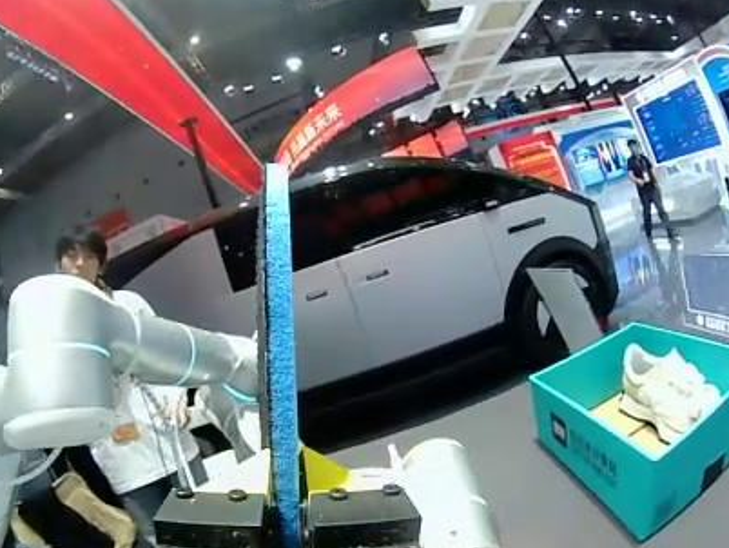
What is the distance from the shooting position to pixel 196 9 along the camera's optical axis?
4.279 meters

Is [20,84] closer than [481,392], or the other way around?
[481,392]

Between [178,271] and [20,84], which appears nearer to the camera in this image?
[178,271]

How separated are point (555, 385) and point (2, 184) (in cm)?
791.6

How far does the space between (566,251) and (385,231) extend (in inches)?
54.58

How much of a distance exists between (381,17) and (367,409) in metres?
6.379

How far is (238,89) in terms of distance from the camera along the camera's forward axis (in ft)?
19.654

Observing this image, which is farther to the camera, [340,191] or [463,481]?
[340,191]

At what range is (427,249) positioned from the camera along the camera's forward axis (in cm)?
257.3

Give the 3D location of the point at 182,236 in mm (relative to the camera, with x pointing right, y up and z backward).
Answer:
(-1320, 297, -2588)

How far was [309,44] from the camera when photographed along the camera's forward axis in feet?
19.056

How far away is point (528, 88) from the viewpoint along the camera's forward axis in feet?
24.172

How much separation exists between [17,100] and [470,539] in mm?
6552

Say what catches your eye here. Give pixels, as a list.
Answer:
- insole (280, 401)

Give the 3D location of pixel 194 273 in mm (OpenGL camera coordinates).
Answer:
(-1199, 22, -2549)

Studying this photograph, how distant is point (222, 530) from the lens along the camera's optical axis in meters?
0.067

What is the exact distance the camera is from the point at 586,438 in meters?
0.470

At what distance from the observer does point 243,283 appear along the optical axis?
8.418 feet
